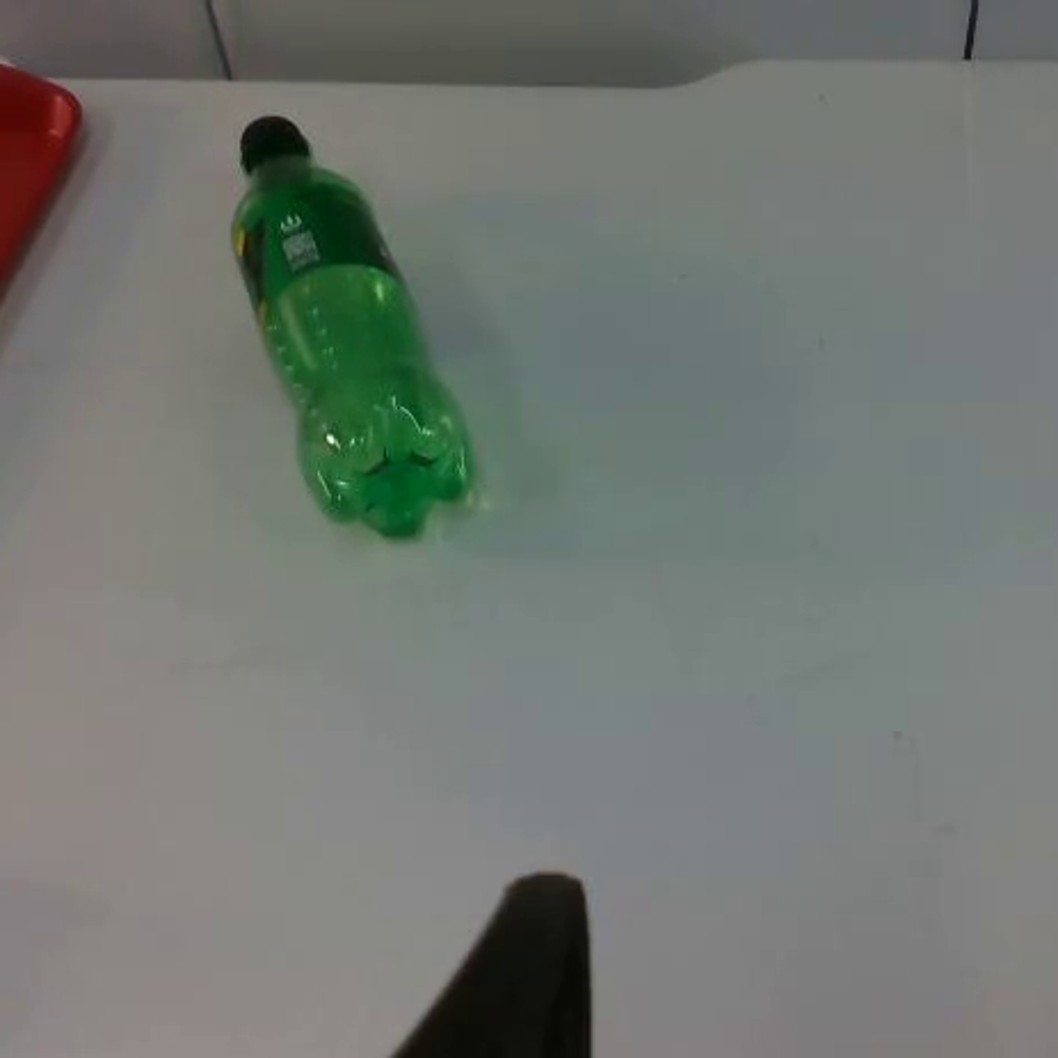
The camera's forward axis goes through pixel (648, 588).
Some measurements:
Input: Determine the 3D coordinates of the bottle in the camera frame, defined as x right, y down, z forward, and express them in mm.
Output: [-95, -53, 500]
